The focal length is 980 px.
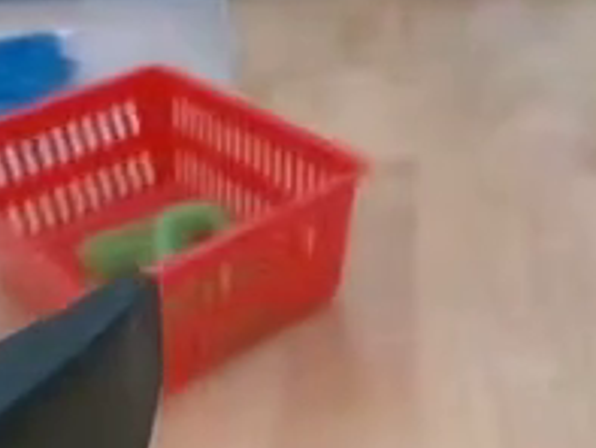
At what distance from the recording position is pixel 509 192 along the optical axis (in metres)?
0.42

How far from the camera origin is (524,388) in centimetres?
31.5

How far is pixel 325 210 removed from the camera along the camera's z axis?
1.092 ft

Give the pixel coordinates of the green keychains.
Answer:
(149,237)

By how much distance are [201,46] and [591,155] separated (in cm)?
20.2

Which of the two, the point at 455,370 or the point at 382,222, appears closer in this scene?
the point at 455,370

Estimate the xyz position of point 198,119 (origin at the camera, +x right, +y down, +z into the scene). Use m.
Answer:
(-0.041, -0.044, 0.411)

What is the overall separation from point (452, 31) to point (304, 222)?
0.981 feet

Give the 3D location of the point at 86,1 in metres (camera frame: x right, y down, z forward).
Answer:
(-0.095, -0.101, 0.445)

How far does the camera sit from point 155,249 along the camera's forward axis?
0.37 m

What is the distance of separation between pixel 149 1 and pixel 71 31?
4.1 centimetres

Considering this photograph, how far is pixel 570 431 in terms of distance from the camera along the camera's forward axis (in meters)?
0.30

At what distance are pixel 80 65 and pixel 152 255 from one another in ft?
0.44

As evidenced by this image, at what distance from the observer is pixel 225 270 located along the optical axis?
31.9 cm

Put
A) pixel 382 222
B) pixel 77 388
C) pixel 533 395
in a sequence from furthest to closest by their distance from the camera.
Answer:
pixel 382 222 → pixel 533 395 → pixel 77 388

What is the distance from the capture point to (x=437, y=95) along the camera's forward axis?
0.51m

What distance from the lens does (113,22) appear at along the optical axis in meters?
0.46

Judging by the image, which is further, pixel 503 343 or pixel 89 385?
pixel 503 343
